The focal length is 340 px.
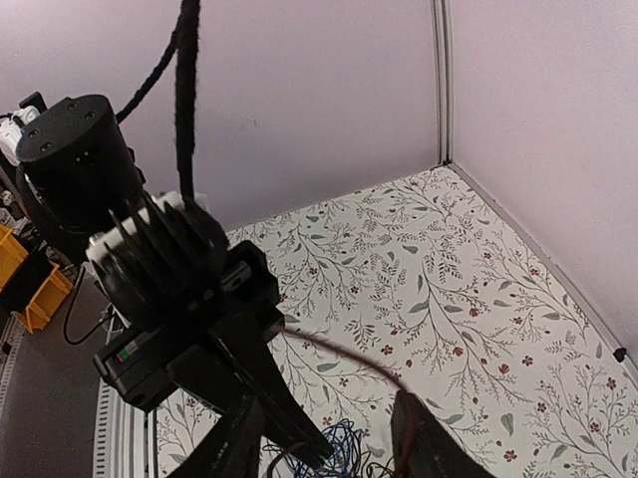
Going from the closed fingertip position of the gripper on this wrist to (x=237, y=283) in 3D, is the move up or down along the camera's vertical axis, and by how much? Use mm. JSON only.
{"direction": "up", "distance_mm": 29}

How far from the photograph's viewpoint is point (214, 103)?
2.068 feet

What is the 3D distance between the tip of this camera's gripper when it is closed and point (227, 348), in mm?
59

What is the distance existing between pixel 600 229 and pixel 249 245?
51.4cm

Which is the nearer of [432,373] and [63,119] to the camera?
[63,119]

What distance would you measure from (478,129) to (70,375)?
0.998 metres

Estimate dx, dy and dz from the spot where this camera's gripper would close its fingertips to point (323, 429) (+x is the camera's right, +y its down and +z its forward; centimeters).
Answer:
(0.3, 20.4, 31.0)

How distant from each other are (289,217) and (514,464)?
62.9 cm

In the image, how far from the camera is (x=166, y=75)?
0.569 m

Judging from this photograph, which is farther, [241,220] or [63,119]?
[241,220]

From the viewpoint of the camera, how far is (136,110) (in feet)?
1.947

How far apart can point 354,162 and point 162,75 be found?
474 millimetres

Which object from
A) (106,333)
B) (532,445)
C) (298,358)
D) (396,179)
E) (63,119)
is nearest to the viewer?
(63,119)

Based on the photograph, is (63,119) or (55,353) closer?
(63,119)

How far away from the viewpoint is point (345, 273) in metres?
0.600

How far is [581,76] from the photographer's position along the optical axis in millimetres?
338

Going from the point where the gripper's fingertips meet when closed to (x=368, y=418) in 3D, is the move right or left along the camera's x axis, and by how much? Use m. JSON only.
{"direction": "right", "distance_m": 0.062}

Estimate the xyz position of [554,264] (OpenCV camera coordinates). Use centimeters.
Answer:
(43.0, 5.0, 52.1)

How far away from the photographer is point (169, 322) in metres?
0.138

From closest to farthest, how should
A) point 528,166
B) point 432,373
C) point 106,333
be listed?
point 432,373 → point 528,166 → point 106,333

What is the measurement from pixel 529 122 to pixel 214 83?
0.592 m

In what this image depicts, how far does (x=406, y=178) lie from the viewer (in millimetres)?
774

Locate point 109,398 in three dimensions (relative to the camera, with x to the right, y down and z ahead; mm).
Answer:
(-373, 286, 475)

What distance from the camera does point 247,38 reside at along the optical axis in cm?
56.3

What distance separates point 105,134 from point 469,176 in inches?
30.10

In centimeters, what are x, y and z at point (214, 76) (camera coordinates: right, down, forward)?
(-20.7, -31.6, 59.6)

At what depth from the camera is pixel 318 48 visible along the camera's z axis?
0.607 metres
